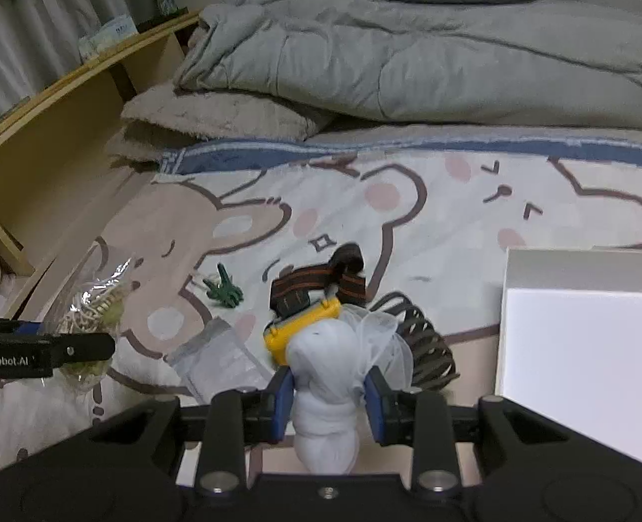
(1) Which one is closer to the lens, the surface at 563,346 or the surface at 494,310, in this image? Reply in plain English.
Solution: Depth-wise, of the surface at 563,346 and the surface at 494,310, the nearer is the surface at 563,346.
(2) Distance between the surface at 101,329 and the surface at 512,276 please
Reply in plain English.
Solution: Measured in 3D, the distance from the surface at 101,329 to the surface at 512,276 is 33.1 centimetres.
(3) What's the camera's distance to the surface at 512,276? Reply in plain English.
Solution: From the viewpoint of this photo, the surface at 512,276 is 30.5 centimetres away.
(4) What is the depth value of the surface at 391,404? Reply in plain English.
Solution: Along the camera's viewing axis, the surface at 391,404 is 9.8 centimetres out.
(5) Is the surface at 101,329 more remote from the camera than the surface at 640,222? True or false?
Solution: false
